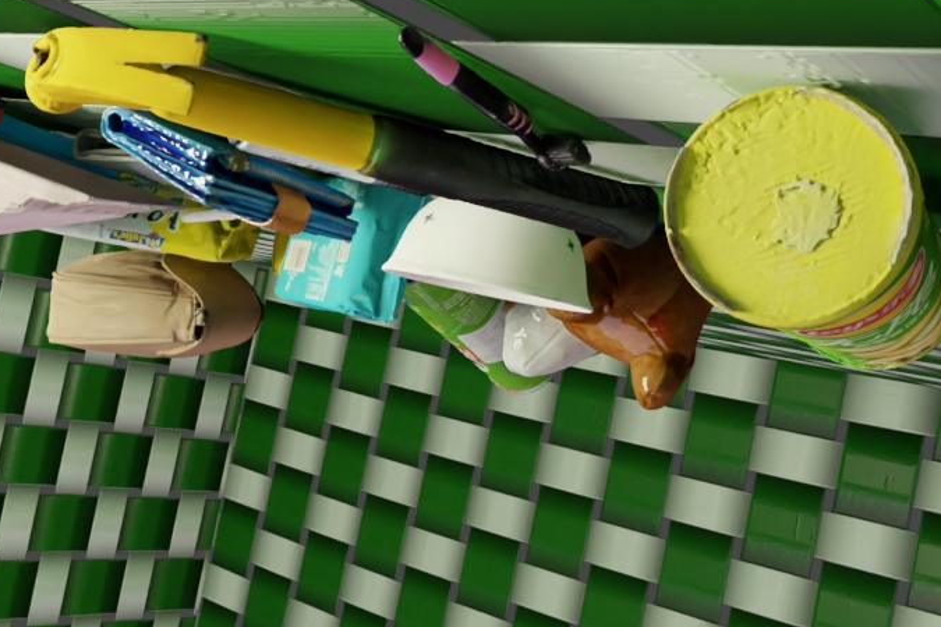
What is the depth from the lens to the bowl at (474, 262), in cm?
71.2
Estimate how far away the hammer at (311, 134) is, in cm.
57.2
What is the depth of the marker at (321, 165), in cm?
70.9
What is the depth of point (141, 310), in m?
1.055
